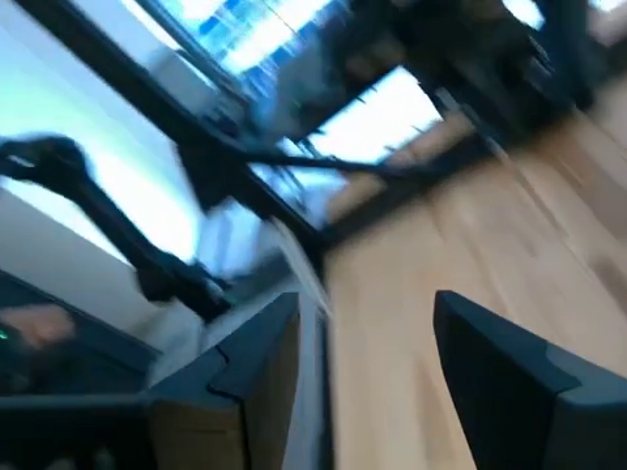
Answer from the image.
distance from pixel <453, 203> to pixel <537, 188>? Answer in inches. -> My estimate is 4.3 inches.
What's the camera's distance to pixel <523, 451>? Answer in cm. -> Maybe 6.6 centimeters.
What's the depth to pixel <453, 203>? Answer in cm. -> Somewhere near 56.5 centimeters.
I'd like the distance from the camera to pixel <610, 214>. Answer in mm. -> Roughly 407 millimeters.
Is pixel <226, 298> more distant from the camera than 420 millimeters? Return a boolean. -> True
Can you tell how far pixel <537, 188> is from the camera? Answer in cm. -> Roughly 48.6 centimeters from the viewpoint.
